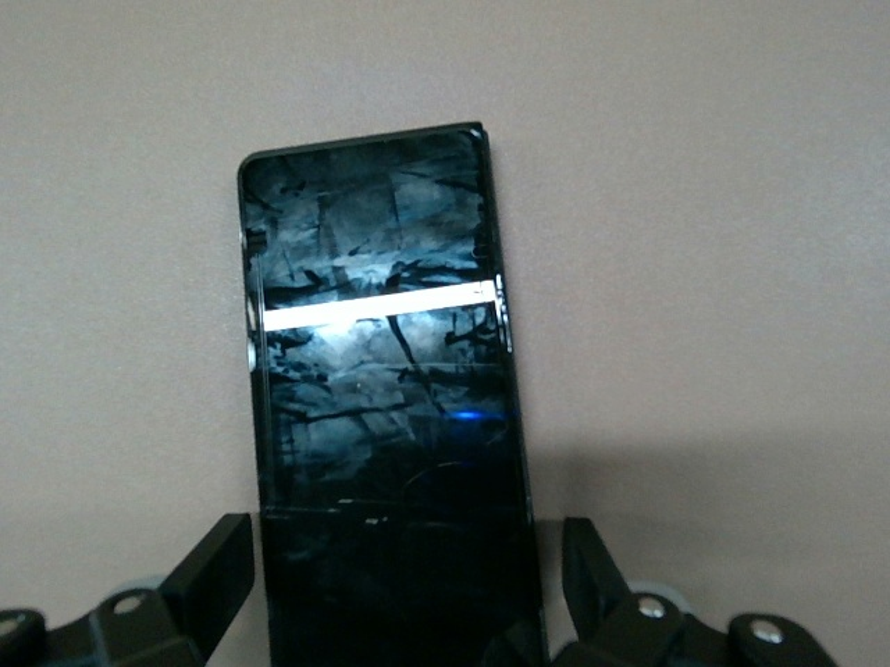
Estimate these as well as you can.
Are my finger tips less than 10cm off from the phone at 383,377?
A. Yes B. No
A
